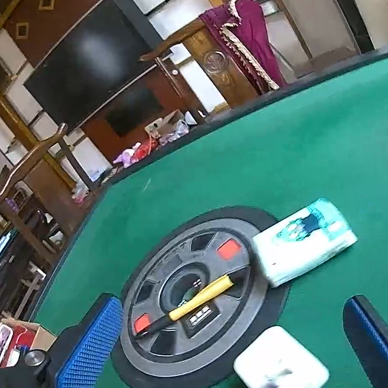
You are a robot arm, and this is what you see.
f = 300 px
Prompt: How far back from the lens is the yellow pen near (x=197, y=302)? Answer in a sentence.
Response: I'd say 0.272 m.

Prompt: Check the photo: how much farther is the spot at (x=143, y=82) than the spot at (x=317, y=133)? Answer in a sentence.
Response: It's 1.875 m farther away.

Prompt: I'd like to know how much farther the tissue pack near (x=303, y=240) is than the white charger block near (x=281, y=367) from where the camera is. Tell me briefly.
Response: Just about 0.076 m.

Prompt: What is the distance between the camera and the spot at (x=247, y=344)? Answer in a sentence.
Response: I'd estimate 0.210 m.

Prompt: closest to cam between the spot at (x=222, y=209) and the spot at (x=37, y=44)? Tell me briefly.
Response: The spot at (x=222, y=209), by the look of it.

